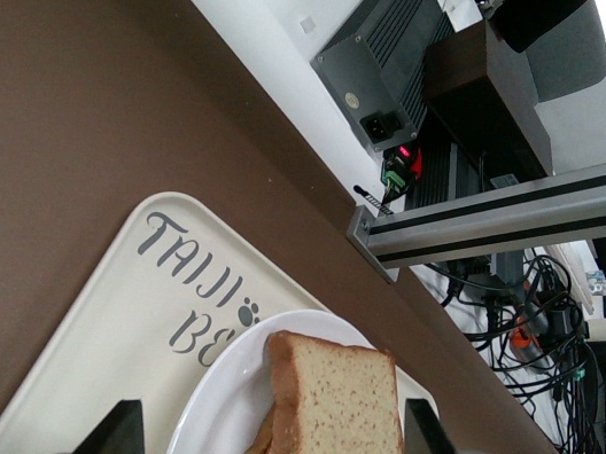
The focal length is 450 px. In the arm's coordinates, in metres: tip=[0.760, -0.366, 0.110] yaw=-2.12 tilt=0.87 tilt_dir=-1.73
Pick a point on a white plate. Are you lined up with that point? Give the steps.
White plate: pixel (228, 404)
Going straight down, the gripper lands at: (127, 386)
Gap right in the image: about 0.062 m
Gap up in the image: about -0.016 m
Image right, in the arm's axes = (cos(yaw), sin(yaw)) = (cos(-2.12), sin(-2.12)) = (-0.522, -0.853)
Image up, in the arm's axes = (-sin(yaw), cos(yaw)) = (0.853, -0.522)
Move = gap right * image right + gap up * image up = 0.062 * (-0.522, -0.853) + (-0.016) * (0.853, -0.522) = (-0.046, -0.045) m
Target = tip + move = (0.760, -0.366) + (-0.046, -0.045) = (0.714, -0.411) m
Length of the move = sqrt((-0.046)^2 + (-0.045)^2) = 0.064 m
Lined up (within 0.02 m)? 0.064 >= 0.02, so no
